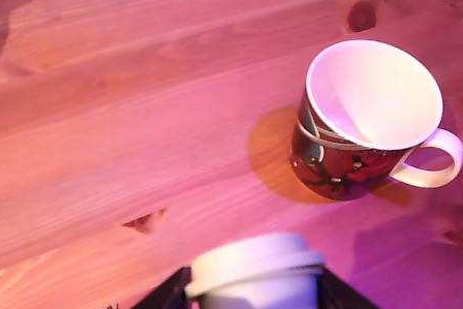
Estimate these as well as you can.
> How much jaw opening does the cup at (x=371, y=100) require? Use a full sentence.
To fit around the cup at (x=371, y=100), the fingers should spread 8.6 centimeters.
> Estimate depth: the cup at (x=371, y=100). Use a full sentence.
In this image, the depth of the cup at (x=371, y=100) is roughly 32.6 centimeters.
